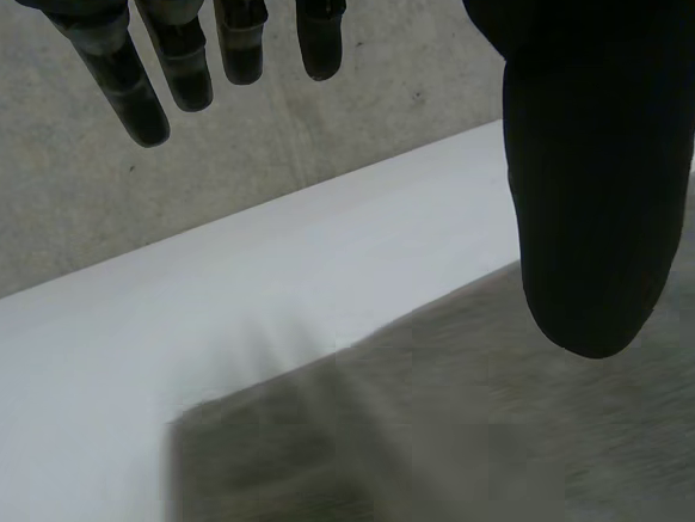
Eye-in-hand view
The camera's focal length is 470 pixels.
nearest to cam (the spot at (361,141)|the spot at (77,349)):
the spot at (77,349)
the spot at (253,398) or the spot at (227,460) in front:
the spot at (227,460)
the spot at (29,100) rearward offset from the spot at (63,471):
27.5 cm
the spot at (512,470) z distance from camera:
19.1 cm
